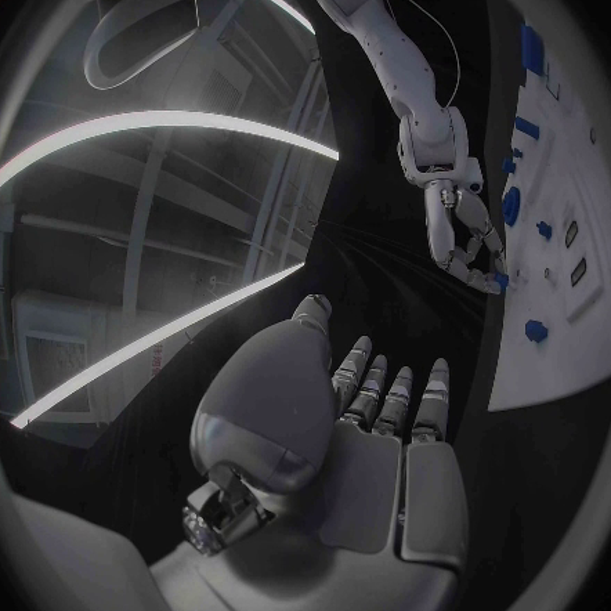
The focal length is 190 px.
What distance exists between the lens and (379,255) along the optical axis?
3.386 ft

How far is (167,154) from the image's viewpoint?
140.6 centimetres

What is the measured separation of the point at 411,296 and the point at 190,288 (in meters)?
2.320

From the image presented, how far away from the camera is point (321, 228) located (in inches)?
56.37

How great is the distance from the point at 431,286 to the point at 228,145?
2.402 m

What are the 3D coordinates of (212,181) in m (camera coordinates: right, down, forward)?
(-1.098, -1.172, 1.904)

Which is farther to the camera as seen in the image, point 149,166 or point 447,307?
point 149,166

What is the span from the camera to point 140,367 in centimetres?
159.9

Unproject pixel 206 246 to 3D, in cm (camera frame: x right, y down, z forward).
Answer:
(-119.4, -57.1, 207.7)

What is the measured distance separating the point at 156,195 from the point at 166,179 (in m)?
0.162

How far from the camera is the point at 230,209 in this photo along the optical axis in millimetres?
2107

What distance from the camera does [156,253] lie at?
1.675 meters

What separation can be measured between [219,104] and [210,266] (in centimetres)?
158.0

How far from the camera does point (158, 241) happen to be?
63.56 inches

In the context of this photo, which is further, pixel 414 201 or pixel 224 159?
pixel 224 159

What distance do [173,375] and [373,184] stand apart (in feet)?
4.831

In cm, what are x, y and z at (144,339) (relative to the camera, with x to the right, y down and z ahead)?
(-112.8, 18.9, 103.8)

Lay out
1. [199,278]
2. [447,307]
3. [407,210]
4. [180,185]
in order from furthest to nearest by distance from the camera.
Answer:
[199,278], [180,185], [407,210], [447,307]

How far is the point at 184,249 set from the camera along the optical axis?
187.3 centimetres

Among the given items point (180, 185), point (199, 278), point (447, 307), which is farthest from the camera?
point (199, 278)

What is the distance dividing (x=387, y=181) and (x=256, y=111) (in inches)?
77.38

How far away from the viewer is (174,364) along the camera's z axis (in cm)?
76.0
